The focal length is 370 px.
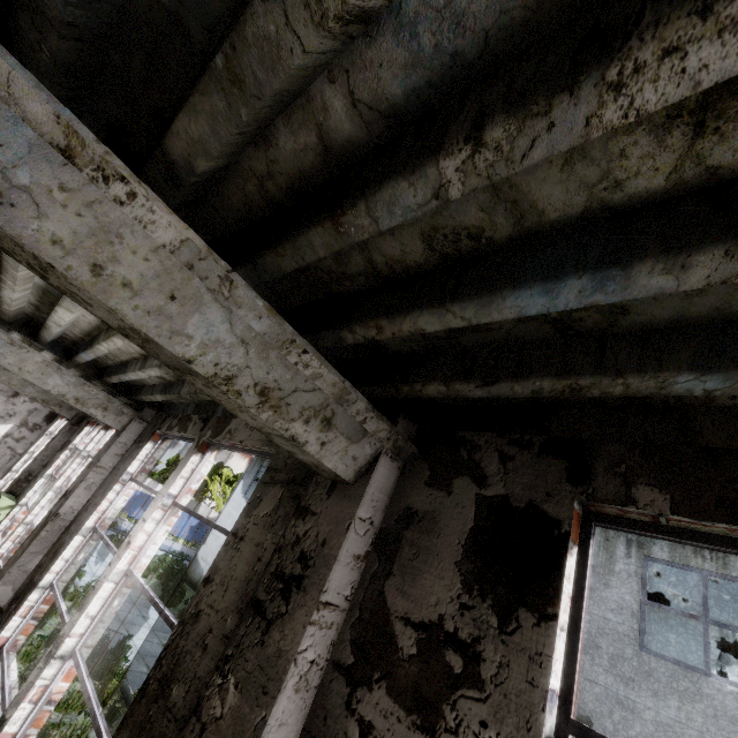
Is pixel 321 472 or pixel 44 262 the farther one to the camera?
pixel 321 472

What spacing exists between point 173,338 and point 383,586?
1.67m

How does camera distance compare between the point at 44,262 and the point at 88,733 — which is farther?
the point at 88,733

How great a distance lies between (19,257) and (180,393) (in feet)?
11.8

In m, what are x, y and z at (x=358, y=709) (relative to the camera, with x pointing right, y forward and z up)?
(-0.05, 1.71, -1.58)

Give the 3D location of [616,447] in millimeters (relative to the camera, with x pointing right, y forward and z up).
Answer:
(1176, 1755, -376)

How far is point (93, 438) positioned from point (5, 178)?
9.22 meters

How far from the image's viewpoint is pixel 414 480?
7.68 feet

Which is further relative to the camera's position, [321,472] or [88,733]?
[88,733]

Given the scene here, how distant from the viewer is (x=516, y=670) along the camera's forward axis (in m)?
1.46

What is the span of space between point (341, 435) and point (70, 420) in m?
12.1

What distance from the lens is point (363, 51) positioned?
41.4 inches

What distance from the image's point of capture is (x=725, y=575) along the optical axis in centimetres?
827

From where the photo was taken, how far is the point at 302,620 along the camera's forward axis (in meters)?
1.90

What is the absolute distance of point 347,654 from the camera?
1.90 metres

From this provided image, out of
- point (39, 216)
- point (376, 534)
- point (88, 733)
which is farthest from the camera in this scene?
point (88, 733)

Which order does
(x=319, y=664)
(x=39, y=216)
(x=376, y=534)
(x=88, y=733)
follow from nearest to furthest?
(x=39, y=216) → (x=319, y=664) → (x=376, y=534) → (x=88, y=733)

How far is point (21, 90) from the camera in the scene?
1173 mm

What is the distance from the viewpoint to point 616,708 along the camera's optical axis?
797cm

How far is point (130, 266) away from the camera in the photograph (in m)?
1.45

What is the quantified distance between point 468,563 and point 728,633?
2360 cm

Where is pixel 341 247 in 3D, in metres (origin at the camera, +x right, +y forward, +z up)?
(-0.11, 1.48, 0.49)

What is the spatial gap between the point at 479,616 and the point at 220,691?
56.0 inches
